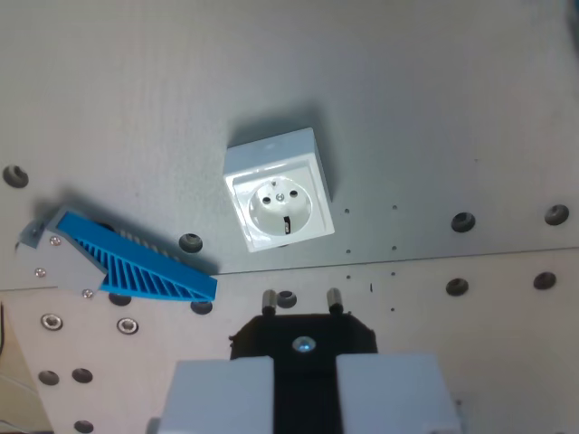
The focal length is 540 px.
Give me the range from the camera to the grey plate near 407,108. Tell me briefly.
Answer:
The grey plate near 407,108 sits 376mm from the camera.
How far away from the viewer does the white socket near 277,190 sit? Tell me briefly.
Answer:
The range from the camera to the white socket near 277,190 is 365mm.
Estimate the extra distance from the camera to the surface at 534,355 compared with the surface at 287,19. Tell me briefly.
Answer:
In this image, the surface at 534,355 is behind the surface at 287,19 by roughly 143mm.
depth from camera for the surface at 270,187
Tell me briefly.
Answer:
The distance between the lens and the surface at 270,187 is 361mm.
